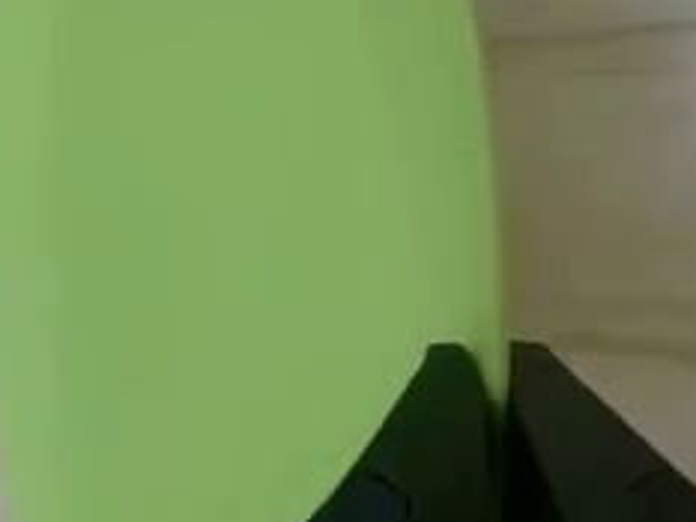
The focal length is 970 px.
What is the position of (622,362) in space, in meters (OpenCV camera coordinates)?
(0.061, 0.022, 0.213)

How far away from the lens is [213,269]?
178 mm

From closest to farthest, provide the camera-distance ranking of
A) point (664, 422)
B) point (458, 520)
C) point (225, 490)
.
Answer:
point (458, 520) → point (225, 490) → point (664, 422)

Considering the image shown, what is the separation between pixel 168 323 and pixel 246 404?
28 mm

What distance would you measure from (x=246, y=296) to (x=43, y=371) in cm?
7.2

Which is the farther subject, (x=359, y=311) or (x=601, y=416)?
(x=359, y=311)

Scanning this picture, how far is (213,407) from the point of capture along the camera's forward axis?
0.179m

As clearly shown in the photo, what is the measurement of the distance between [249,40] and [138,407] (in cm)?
7.9

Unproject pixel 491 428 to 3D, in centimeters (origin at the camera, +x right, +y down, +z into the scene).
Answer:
(1.3, 1.5, 8.5)

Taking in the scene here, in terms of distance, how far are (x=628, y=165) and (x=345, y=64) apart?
95mm

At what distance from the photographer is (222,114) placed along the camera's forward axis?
17.2 cm

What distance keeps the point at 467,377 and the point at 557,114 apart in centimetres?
14.1

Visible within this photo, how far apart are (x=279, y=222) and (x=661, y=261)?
0.307ft

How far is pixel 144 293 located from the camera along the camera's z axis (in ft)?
0.639

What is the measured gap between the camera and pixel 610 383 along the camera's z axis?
0.704 feet

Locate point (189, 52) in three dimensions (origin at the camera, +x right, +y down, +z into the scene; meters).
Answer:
(-0.029, -0.039, 0.178)

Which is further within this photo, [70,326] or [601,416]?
[70,326]

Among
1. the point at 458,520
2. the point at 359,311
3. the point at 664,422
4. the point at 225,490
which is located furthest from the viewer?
the point at 664,422

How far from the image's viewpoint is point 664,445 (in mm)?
208

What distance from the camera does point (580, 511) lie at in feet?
0.222

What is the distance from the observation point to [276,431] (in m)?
0.165

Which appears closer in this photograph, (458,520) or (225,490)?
(458,520)

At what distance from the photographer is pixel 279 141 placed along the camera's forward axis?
16.0 cm
